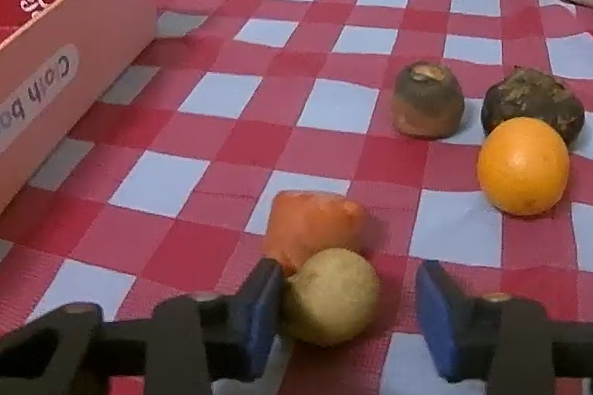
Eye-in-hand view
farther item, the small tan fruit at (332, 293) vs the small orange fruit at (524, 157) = The small orange fruit
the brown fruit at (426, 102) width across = 0.029 metres
